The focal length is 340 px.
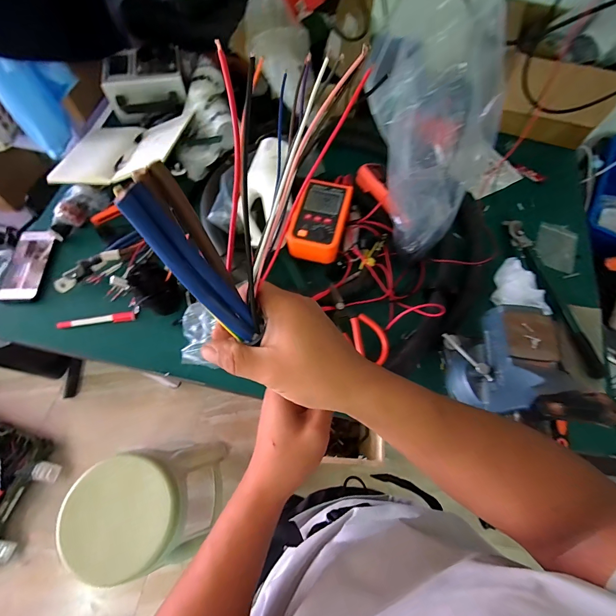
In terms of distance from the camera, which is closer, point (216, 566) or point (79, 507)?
point (216, 566)

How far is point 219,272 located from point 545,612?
27.9cm

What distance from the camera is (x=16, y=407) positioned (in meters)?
1.402

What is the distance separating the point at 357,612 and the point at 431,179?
2.247 feet

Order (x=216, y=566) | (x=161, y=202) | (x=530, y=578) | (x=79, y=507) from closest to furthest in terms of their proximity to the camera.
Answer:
(x=161, y=202)
(x=530, y=578)
(x=216, y=566)
(x=79, y=507)

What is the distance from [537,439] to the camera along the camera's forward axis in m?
0.253

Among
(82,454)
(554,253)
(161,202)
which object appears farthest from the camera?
(82,454)

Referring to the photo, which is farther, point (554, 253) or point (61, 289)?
point (554, 253)

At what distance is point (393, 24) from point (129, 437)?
1.555 m

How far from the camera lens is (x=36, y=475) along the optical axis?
119.8 cm

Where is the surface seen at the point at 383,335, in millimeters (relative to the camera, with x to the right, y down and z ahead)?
(135, 49, 598)

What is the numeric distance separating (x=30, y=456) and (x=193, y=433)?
21.98 inches

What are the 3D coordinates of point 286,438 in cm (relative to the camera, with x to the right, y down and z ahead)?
(-1.8, 11.0, 28.4)

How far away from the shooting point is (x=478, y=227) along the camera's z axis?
0.734 m

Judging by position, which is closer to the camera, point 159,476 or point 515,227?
point 515,227

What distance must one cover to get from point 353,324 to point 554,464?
388mm

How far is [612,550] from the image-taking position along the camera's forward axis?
22.8 centimetres

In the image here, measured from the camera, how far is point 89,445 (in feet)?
4.403

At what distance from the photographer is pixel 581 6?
0.537m

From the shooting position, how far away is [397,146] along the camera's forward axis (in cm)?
53.6

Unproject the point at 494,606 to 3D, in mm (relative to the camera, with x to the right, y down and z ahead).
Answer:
(110, 177, 198)

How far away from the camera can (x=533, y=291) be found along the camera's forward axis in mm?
598

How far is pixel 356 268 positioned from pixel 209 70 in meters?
0.593
